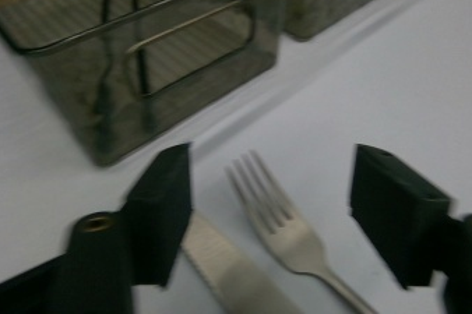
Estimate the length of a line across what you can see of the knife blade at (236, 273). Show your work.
True span ≈ 2.2 cm
Edge pixels: (214, 295), (250, 260)
Span in the image = √((250 - 214)² + (295 - 260)²) = 50 px
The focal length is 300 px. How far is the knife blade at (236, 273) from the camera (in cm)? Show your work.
Distance = focal length × true span / span in the image = 300 × 2.2 / 50 = 13.2 cm
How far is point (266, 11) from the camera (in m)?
0.188
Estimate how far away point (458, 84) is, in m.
0.222
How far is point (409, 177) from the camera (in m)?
0.077
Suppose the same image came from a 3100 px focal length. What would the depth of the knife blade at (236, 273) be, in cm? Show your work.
Distance = focal length × true span / span in the image = 3100 × 2.2 / 50 = 136.4 cm
